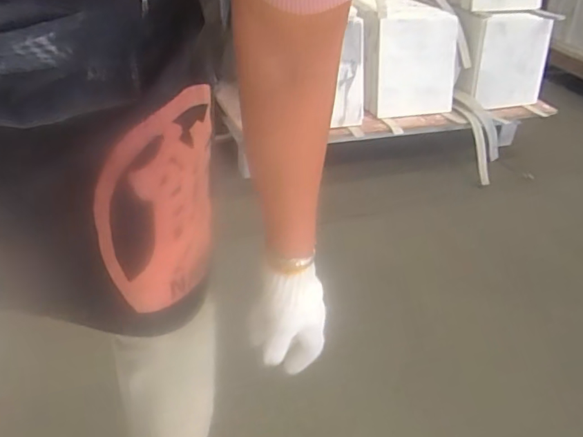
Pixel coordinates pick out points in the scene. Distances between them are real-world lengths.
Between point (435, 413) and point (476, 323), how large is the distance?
25.6cm

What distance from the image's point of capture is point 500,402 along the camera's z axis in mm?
1156

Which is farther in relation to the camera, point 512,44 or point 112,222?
point 512,44

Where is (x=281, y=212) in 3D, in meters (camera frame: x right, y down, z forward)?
(-0.009, -0.006, 0.470)

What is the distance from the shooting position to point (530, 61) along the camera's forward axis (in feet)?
4.672

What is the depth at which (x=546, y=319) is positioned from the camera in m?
1.180

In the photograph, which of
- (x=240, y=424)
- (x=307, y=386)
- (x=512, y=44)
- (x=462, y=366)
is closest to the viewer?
(x=240, y=424)

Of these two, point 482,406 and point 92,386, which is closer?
point 92,386

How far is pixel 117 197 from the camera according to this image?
47.8 cm

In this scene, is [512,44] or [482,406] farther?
[512,44]

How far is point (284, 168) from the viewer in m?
0.447

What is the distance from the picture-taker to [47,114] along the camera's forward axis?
458 mm

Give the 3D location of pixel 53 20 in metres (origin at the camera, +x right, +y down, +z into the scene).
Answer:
(-0.179, -0.149, 0.377)

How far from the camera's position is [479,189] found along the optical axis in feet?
4.675

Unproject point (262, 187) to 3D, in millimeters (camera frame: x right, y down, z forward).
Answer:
(-27, -29, 469)

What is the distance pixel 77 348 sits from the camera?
0.827 m

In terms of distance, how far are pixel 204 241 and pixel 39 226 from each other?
0.175 m

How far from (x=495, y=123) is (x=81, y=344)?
49.65 inches

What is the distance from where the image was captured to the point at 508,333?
1.218 metres

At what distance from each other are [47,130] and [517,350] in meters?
1.122

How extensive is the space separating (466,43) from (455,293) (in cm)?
72.0

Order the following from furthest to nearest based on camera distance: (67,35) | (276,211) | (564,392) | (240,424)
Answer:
1. (564,392)
2. (240,424)
3. (276,211)
4. (67,35)

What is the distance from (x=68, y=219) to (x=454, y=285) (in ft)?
3.505
